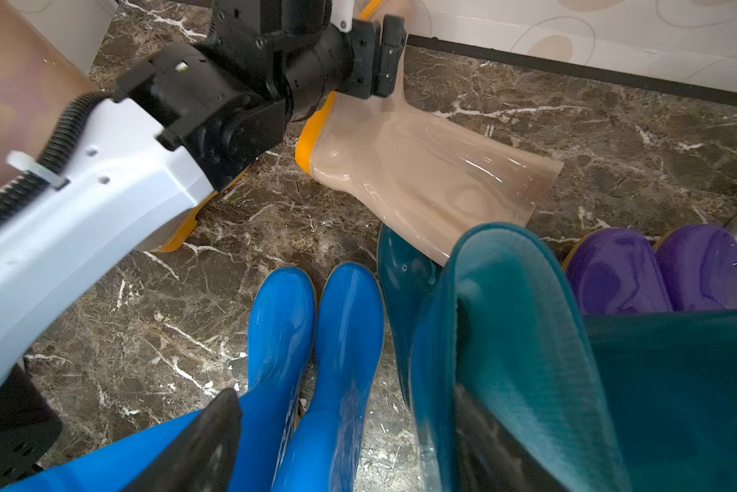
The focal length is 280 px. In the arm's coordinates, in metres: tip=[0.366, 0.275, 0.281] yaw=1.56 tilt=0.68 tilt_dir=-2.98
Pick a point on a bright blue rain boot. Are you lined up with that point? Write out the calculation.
Bright blue rain boot: pixel (105, 470)
Going straight down, the gripper lands at: (371, 335)
Gap right in the picture ≈ -0.112 m
Gap up in the picture ≈ -0.039 m
Picture right, in the arm's axes = (cos(yaw), sin(yaw)) = (cos(1.56), sin(1.56)) = (0.011, 1.000)
Picture up, in the arm's axes = (-sin(yaw), cos(yaw)) = (-1.000, 0.011)
Move = gap right × picture right + gap up × picture up = -0.112 × (0.011, 1.000) + (-0.039) × (-1.000, 0.011) = (0.038, -0.112) m
Target = tip + move = (0.366, 0.275) + (0.038, -0.112) = (0.404, 0.163) m
Distance to move = √(0.038² + (-0.112)²) = 0.118 m
Lined up (within 0.02 m)? 0.118 ≥ 0.02, so no
